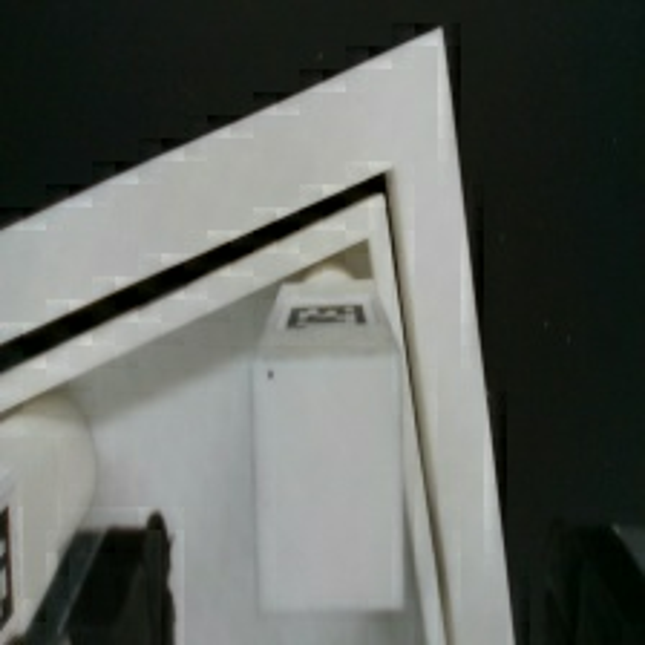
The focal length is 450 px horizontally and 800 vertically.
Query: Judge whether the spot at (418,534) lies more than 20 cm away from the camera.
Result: nope
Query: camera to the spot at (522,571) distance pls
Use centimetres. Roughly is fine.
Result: 19 cm
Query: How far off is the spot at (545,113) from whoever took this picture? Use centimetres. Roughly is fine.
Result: 17 cm
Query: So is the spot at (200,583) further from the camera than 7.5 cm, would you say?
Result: yep
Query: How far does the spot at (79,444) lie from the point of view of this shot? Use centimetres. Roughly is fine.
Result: 17 cm
